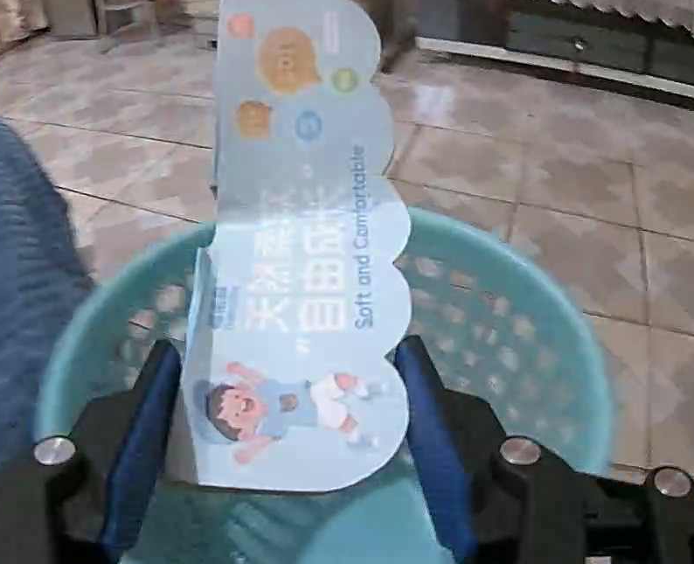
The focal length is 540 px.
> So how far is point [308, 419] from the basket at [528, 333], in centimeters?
It's about 20.7 cm.
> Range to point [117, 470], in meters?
Roughly 0.073 m.
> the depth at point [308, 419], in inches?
Its depth is about 4.5 in.
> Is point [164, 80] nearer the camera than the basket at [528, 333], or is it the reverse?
The basket at [528, 333], by the look of it.
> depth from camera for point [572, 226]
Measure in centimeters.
Depth: 112.3 cm.
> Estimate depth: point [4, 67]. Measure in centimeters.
216.8 cm.
